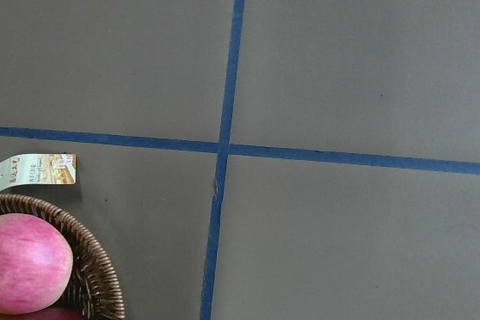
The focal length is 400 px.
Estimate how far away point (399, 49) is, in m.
0.37
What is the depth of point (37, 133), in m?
0.40
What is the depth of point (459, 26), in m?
0.36
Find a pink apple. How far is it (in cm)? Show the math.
Location: (29, 257)
Opposite edges: (27, 312), (31, 215)
Size in the image = sqrt((31 - 27)^2 + (312 - 215)^2) = 97 px
Actual size: about 8.0 cm
Depth = focal length * actual size / size in the image = 400 * 8.0 / 97 = 33.0 cm
